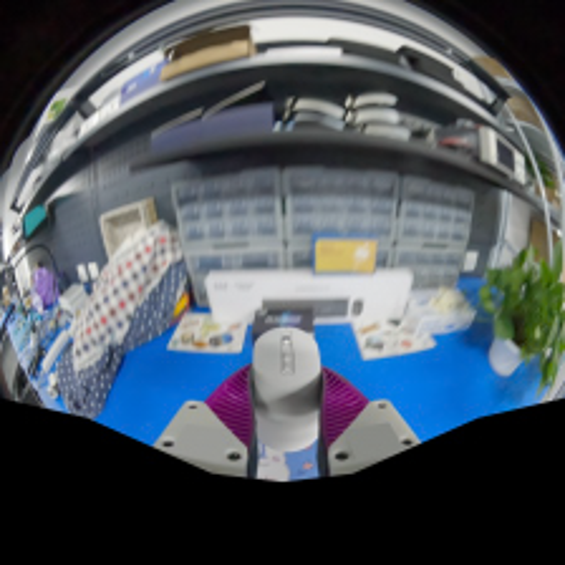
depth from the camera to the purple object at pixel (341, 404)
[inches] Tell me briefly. The depth is 3.9 in.
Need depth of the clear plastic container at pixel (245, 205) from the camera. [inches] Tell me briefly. It's roughly 19.9 in from the lens.
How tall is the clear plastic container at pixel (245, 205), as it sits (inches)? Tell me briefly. It's 14.5 in tall.
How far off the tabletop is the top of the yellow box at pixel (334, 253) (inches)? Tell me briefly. Its top is 8.6 in up.
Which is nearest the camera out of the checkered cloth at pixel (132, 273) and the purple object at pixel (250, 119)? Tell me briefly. Pretty sure it's the purple object.
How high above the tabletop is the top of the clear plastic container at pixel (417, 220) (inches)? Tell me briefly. It reaches 11.9 in.
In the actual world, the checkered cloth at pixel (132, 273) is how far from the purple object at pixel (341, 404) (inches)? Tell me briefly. roughly 23.0 in
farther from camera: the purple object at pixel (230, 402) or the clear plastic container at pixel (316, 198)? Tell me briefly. The clear plastic container is further.
